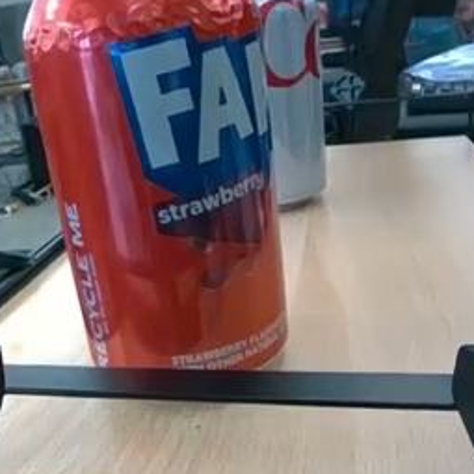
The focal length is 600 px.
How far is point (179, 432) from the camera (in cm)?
15.8
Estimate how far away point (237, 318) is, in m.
0.20
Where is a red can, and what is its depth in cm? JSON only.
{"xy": [144, 52], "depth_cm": 16.7}
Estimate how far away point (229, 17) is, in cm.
17.5
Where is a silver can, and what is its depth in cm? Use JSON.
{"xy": [289, 6], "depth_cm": 33.0}
